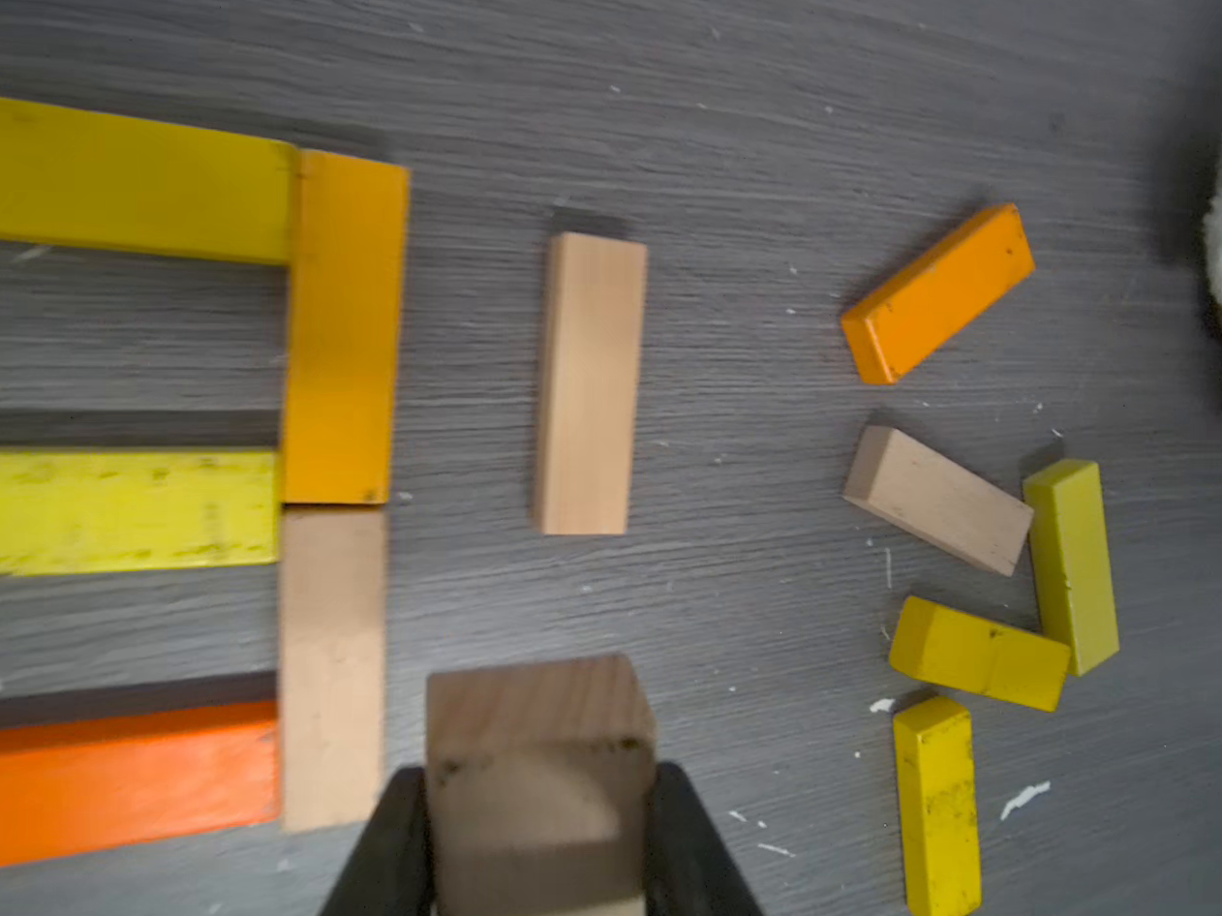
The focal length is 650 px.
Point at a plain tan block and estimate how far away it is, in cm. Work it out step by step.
Position in the image: (905, 484)
Edge pixels: (919, 538), (958, 464)
Apparent size = √((958 − 919)² + (538 − 464)²) = 84 px
Actual size ≈ 3.3 cm
Distance = focal length × actual size / apparent size = 650 × 3.3 / 84 = 25.5 cm
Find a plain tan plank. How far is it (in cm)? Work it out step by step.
Position in the image: (595, 271)
Edge pixels: (542, 382), (637, 388)
Apparent size = √((637 − 542)² + (388 − 382)²) = 95 px
Actual size ≈ 3.2 cm
Distance = focal length × actual size / apparent size = 650 × 3.2 / 95 = 21.9 cm
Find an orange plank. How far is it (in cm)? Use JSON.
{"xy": [40, 791], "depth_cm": 16.9}
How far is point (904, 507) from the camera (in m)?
0.259
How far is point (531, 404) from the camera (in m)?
0.218
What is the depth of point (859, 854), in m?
0.287
